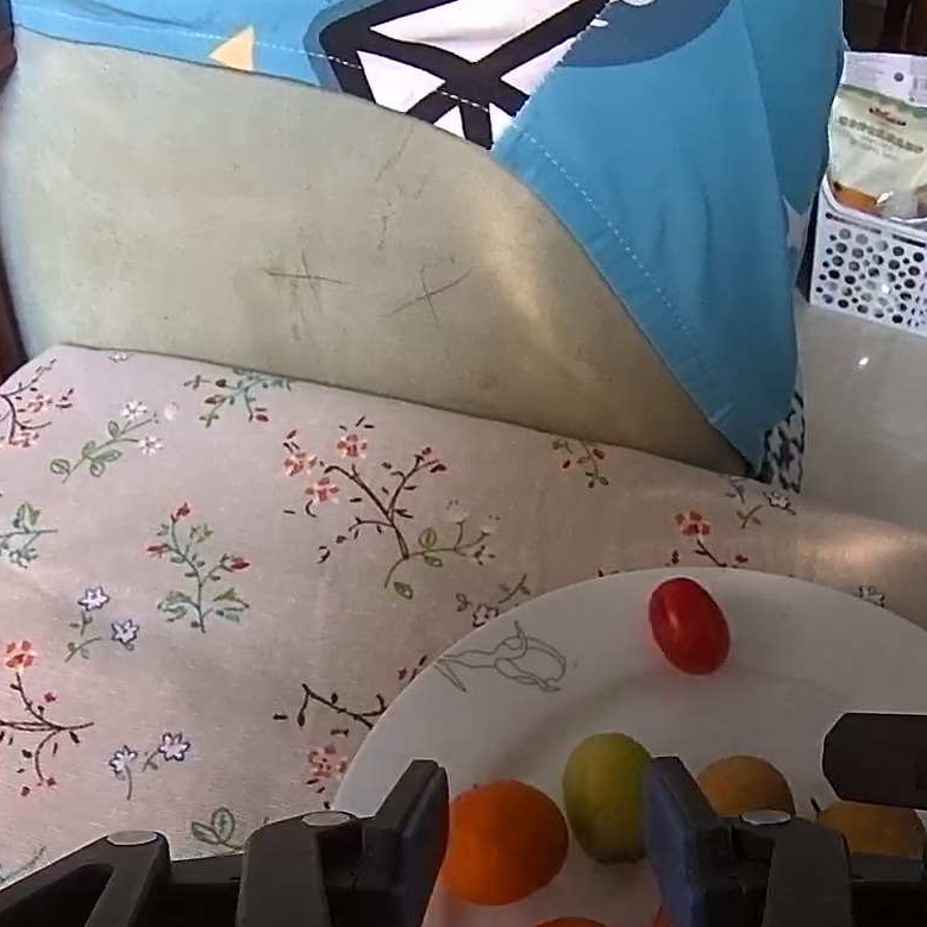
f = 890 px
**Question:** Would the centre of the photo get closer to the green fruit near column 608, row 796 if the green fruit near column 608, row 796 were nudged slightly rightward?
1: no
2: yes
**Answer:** 1: no

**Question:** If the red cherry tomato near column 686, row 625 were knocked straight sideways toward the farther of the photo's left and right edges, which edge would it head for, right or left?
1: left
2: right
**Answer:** 1: left

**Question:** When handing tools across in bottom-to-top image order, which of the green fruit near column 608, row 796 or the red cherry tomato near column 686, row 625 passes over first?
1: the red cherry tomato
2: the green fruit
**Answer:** 2: the green fruit

